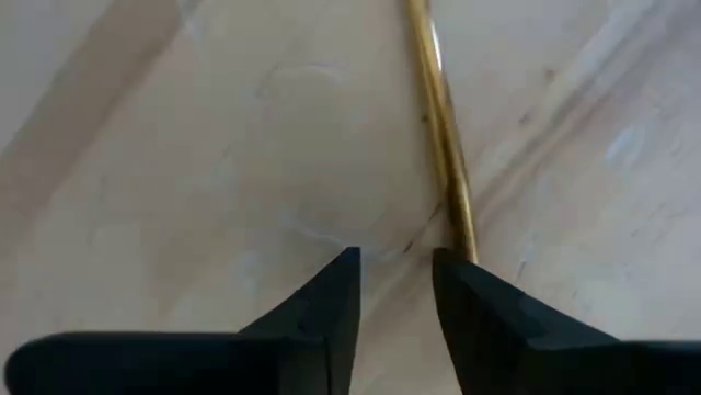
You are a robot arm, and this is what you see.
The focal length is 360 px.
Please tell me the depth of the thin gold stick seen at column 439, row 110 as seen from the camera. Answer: 4 inches, roughly.
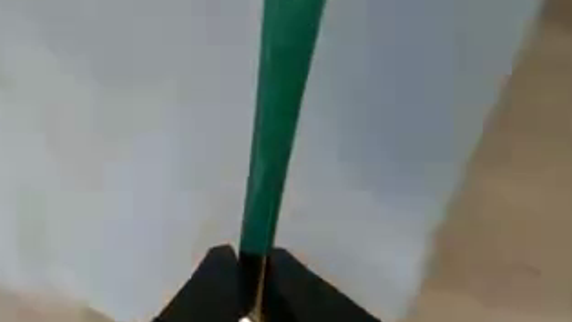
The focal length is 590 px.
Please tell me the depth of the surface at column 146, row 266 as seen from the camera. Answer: 6 inches, roughly.
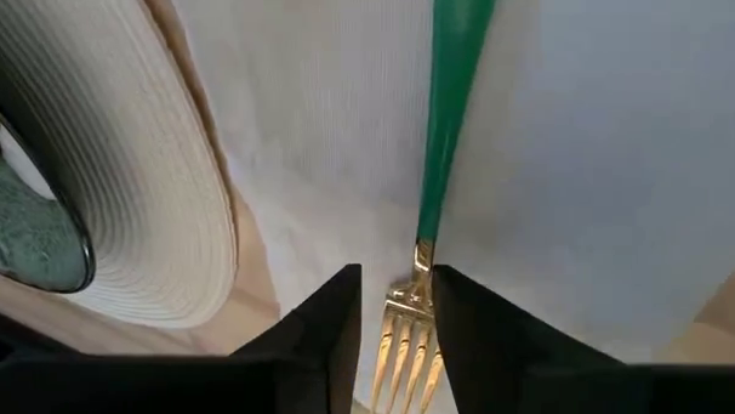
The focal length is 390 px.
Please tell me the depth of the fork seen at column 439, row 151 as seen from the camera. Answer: 4 inches, roughly.
